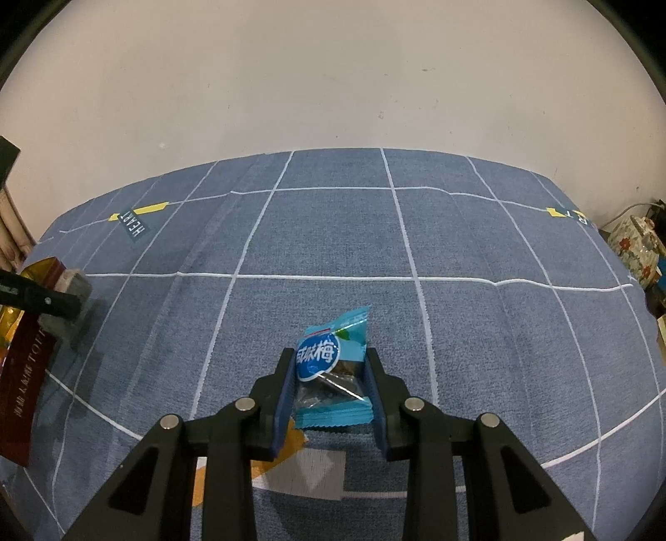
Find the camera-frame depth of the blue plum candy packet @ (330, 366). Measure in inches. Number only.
3.9
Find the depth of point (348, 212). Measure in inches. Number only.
8.5
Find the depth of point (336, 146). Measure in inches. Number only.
12.7
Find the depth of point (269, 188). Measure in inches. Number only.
10.2
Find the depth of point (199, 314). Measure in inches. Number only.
6.1
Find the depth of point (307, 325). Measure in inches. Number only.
5.7
